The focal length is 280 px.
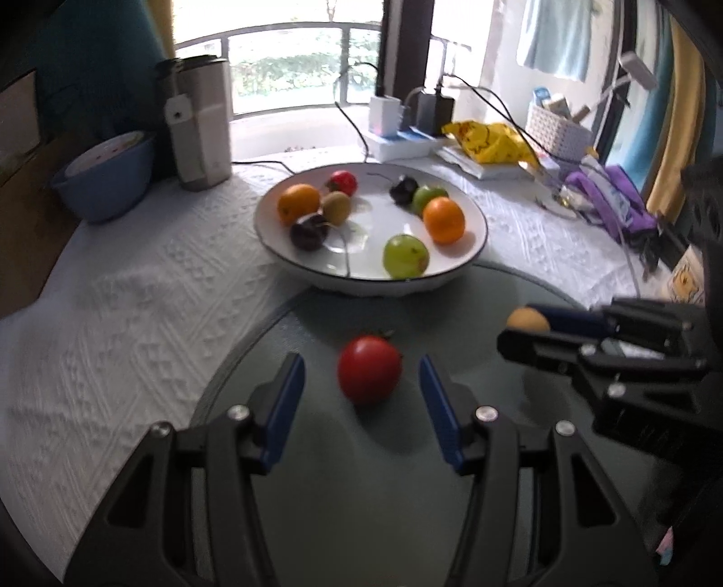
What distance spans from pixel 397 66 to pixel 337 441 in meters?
0.49

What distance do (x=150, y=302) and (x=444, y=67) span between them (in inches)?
91.03

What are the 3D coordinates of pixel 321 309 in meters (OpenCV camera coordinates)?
(-0.023, 0.011, 0.168)

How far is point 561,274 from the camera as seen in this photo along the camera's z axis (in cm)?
20.7

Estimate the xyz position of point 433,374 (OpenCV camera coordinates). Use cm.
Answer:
(2.9, 3.2, 10.0)

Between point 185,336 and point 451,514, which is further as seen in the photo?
point 185,336

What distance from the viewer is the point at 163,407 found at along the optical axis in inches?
4.55

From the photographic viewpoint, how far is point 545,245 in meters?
0.23

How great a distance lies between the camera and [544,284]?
0.19 meters

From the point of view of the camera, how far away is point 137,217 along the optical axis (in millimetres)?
234

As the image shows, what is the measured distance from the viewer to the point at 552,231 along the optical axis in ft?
0.83

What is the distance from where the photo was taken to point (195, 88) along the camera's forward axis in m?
0.18

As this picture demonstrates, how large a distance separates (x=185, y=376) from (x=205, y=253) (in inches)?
4.28

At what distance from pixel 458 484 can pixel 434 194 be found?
207 millimetres

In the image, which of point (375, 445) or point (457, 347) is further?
point (457, 347)

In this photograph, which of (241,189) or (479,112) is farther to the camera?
(479,112)

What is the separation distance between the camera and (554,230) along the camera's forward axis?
255 millimetres

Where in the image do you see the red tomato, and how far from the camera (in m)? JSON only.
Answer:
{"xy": [369, 368], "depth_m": 0.116}
